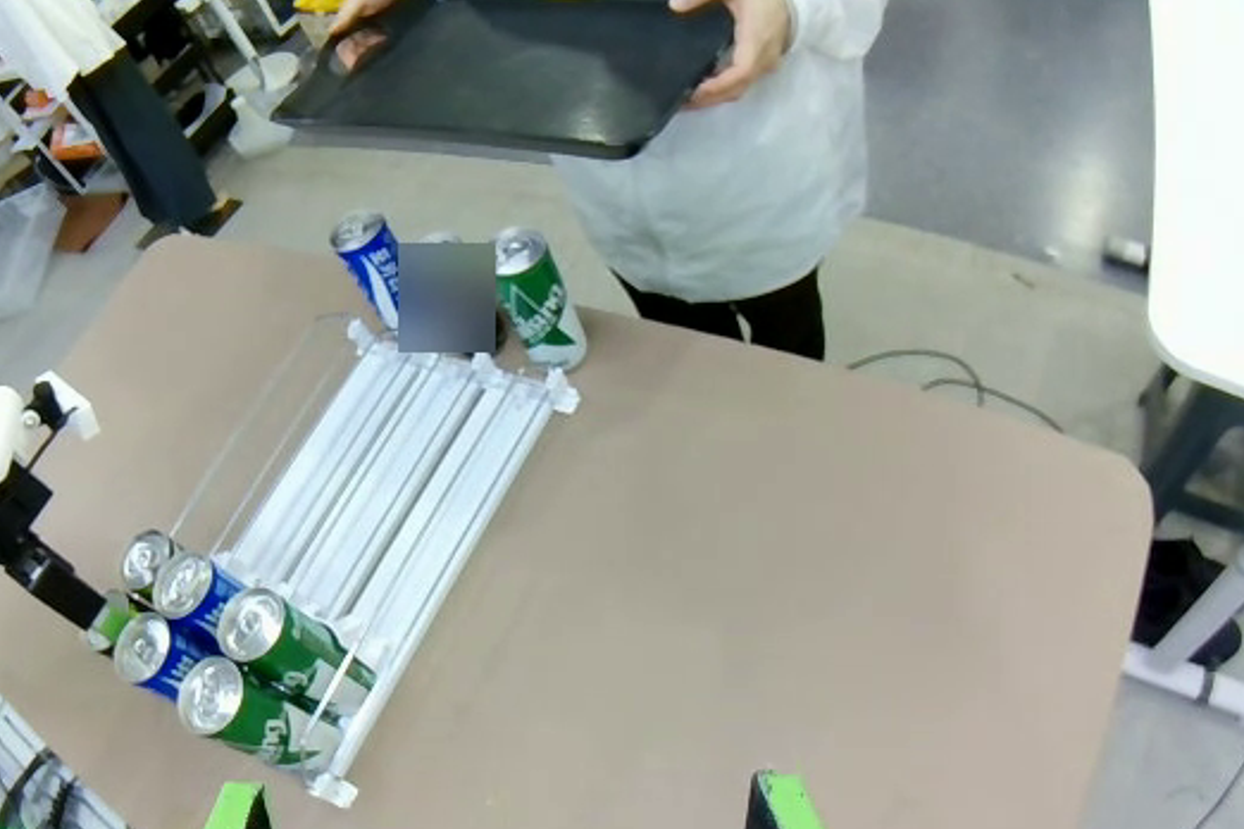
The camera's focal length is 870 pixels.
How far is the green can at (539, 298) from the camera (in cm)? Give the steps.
Actual span: about 5.0 cm
Edges: (509, 312), (566, 287)
Span in pixels = sqrt((566 - 509)^2 + (312 - 287)^2) = 62 px
Depth = focal length * actual span / span in pixels = 870 * 5.0 / 62 = 70.2 cm
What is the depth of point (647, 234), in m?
0.889
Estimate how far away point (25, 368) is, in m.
2.708
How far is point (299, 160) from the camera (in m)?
2.679
